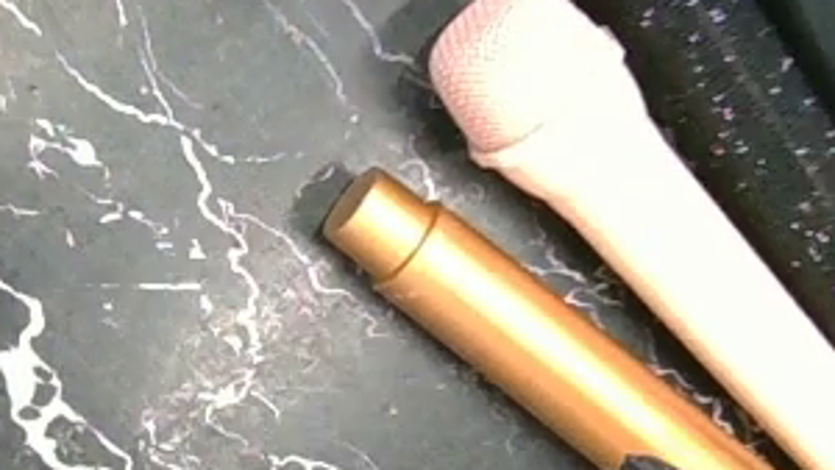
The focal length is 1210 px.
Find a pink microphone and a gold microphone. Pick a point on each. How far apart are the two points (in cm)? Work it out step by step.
Pink microphone: at (535, 82), depth ≈ 32.4 cm
Gold microphone: at (455, 282), depth ≈ 33.7 cm
Difference across the image ≈ 5.7 cm
Depth difference = 33.7 - 32.4 = 1.3 cm
Total distance = sqrt(difference across the image^2 + depth difference^2) = sqrt(5.7^2 + 1.3^2) = 5.8 cm
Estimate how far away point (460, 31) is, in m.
0.33
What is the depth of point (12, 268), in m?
0.33
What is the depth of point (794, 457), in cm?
39.0
